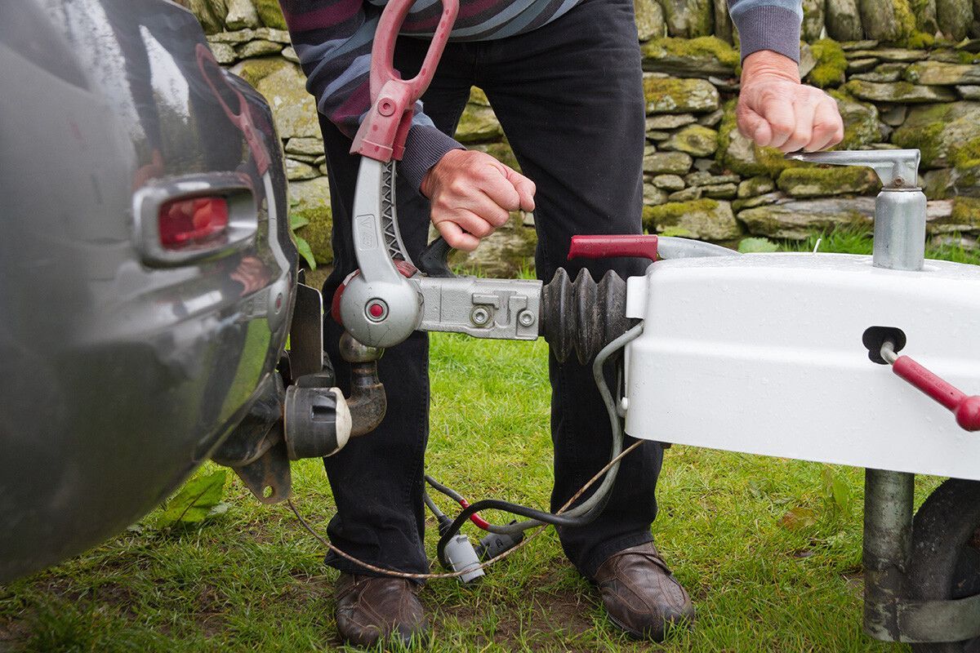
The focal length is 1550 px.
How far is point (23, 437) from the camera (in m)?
1.206
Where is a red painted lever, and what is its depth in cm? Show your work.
Position in the image: (612, 246)
Opposite edges: (568, 248), (656, 246)
Apparent span = sqrt((656 - 568)^2 + (248 - 246)^2) = 88 px
Real span: about 8.7 cm
Distance = focal length * real span / apparent span = 1550 * 8.7 / 88 = 153.2 cm
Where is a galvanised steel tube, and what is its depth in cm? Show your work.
Position in the image: (887, 548)
Opposite edges: (881, 639), (888, 471)
Apparent span = sqrt((888 - 881)^2 + (639 - 471)^2) = 168 px
Real span: about 16.6 cm
Distance = focal length * real span / apparent span = 1550 * 16.6 / 168 = 153.2 cm
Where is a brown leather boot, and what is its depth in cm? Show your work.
Position in the image: (643, 593)
Opposite edges: (608, 557), (673, 626)
Apparent span = sqrt((673 - 608)^2 + (626 - 557)^2) = 95 px
Real span: about 11.7 cm
Distance = focal length * real span / apparent span = 1550 * 11.7 / 95 = 190.9 cm
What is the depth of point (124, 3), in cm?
128.2
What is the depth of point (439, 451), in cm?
259.1
